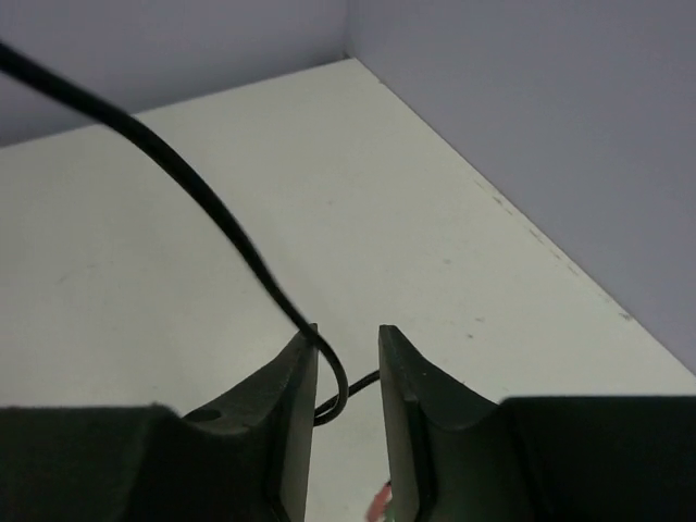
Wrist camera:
By my estimate, the surface at [25, 110] is 0.613m from the camera.
Of the surface at [57, 378] and the surface at [284, 461], nearest the camera position is the surface at [284, 461].
The camera's distance to the surface at [44, 129] comes out to 0.643m.
